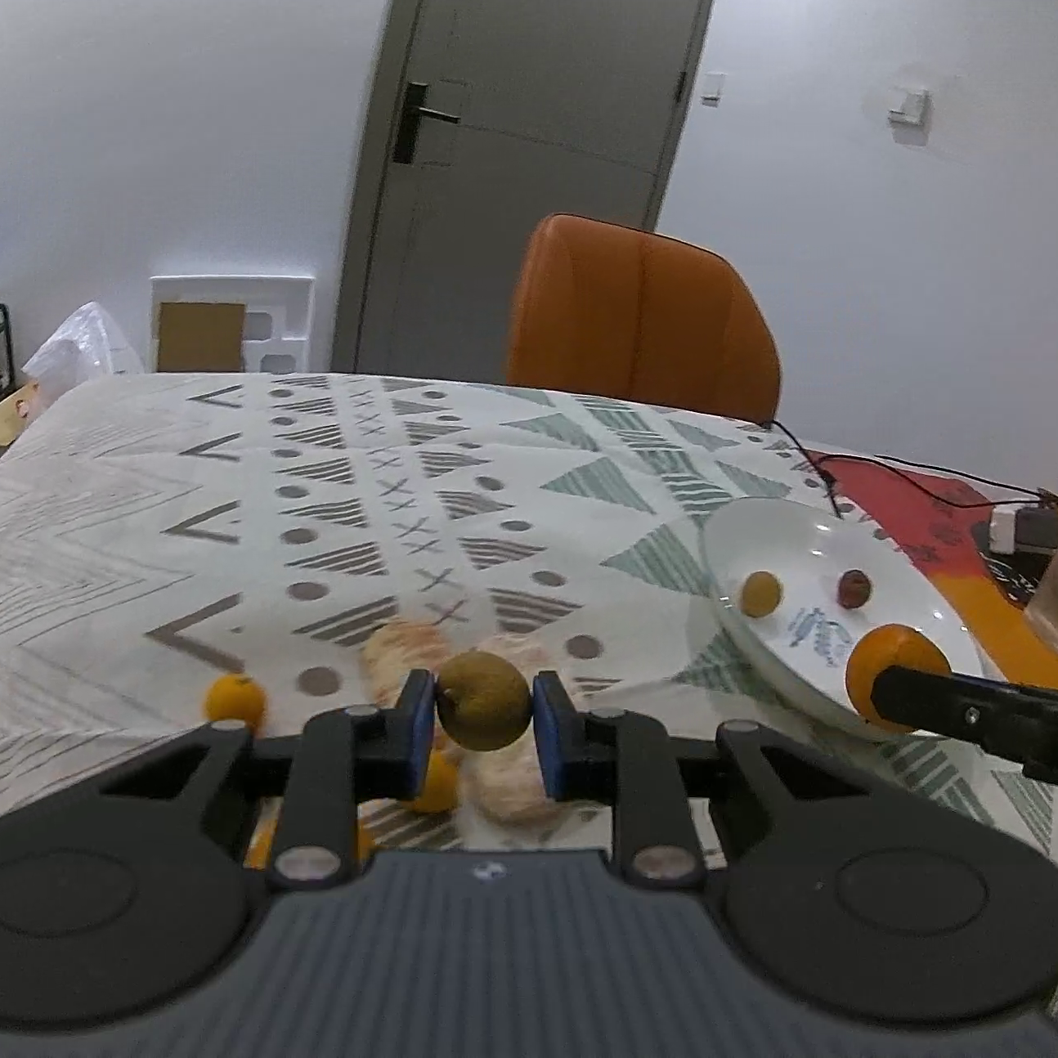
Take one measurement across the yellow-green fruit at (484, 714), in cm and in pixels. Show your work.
Actual size ≈ 2.3 cm
Endpoints: (484, 652), (484, 750)
Apparent size = 750 - 652 = 98 px
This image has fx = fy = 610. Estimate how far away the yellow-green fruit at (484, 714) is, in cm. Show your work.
Distance = focal length * actual size / apparent size = 610 * 2.3 / 98 = 14.3 cm
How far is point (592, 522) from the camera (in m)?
0.375
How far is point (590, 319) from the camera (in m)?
0.756
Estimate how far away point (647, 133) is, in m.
1.434
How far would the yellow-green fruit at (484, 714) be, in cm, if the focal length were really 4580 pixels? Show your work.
Distance = focal length * actual size / apparent size = 4580 * 2.3 / 98 = 107.5 cm
